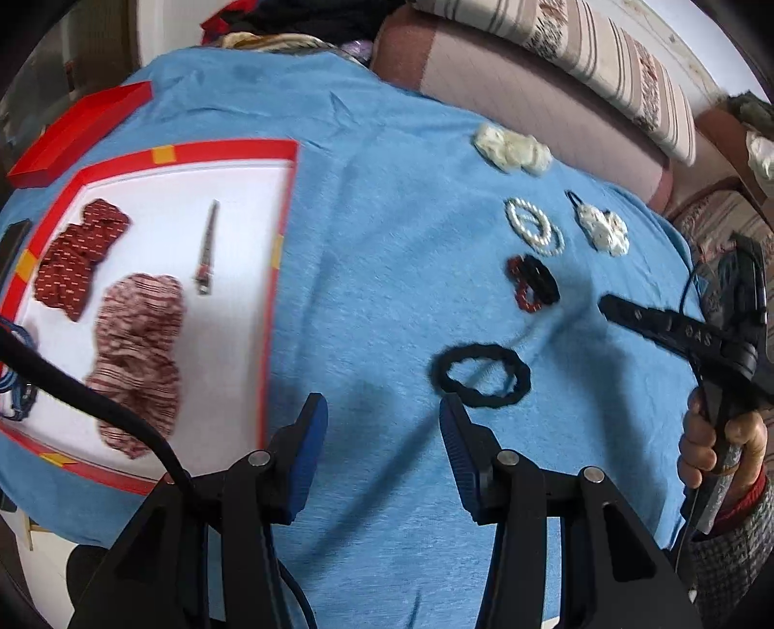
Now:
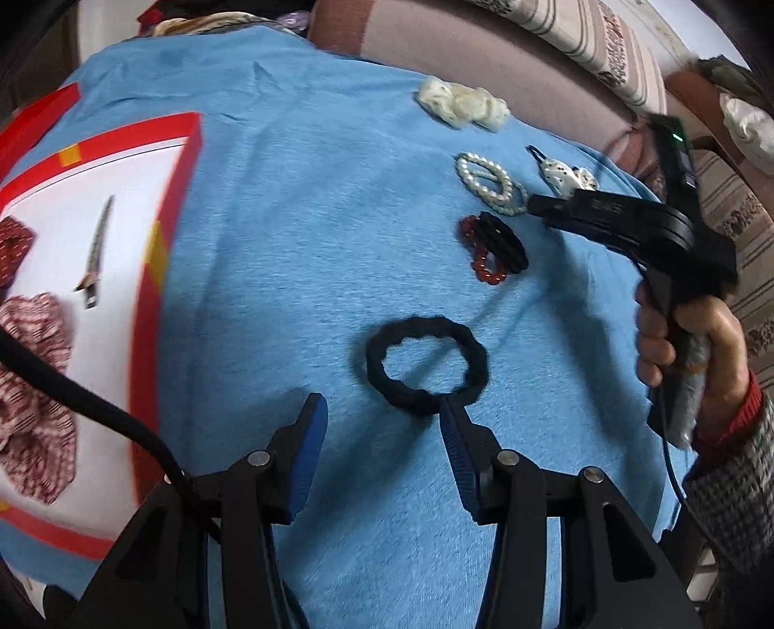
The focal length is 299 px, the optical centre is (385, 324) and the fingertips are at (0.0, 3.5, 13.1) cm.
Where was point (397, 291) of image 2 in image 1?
[460, 312]
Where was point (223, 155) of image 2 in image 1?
[317, 182]
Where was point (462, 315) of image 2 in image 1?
[507, 335]
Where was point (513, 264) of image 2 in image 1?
[547, 297]
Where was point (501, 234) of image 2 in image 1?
[539, 273]
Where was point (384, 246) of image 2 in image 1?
[450, 275]
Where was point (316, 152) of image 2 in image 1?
[395, 190]
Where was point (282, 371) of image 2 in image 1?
[374, 365]
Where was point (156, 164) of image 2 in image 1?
[259, 180]
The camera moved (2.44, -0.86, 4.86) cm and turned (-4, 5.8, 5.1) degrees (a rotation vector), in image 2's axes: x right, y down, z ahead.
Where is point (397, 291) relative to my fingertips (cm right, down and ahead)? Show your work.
In image 1: (460, 312)
Lens distortion: small
Corrected for the turn = (460, 312) rotated by (4, -5.8, -5.1) degrees = (427, 286)
Parallax in x = 427 - 397 = 30 px
Pixels from centre = 427 - 385 = 42 px
Depth = (focal length * move right - pixels from centre * move ahead) / parallax = (299 * 2.44 - 42 * 4.86) / 30 = (729.56 - 204.12) / 30 = 525.44 / 30 = 17.5 cm
Right of the camera = (x - centre x) * depth / focal length = (397 - 385) * 17.5 / 299 = 0.7 cm
Down from the camera = (y - centre y) * depth / focal length = (291 - 324) * 17.5 / 299 = -1.9 cm
From the fingertips = (right, down, depth) - fingertips = (0.7, -1.9, 17.5) - (0.0, 3.5, 13.1) = (0.7, -5.4, 4.4) cm
If I closed now, would that point be between the fingertips? no
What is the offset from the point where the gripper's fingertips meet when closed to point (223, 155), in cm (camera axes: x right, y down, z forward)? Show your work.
In image 1: (317, 182)
Lens distortion: too large to triangulate
Depth by eye ≈ 16.9 cm
Right of the camera ≈ -11.9 cm
Down from the camera ≈ -12.4 cm
From the fingertips = (right, down, depth) - fingertips = (-11.9, -12.4, 16.9) - (0.0, 3.5, 13.1) = (-11.9, -15.9, 3.8) cm
If I closed now, would that point be between the fingertips? no
